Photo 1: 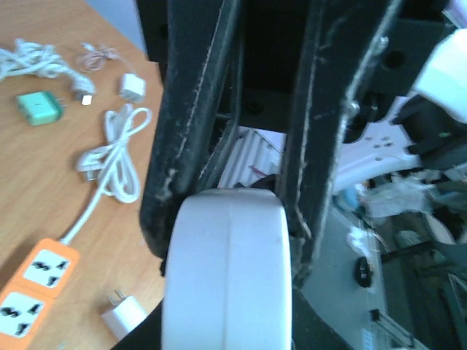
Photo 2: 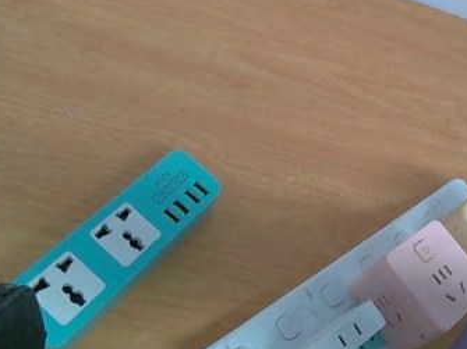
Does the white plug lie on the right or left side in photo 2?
right

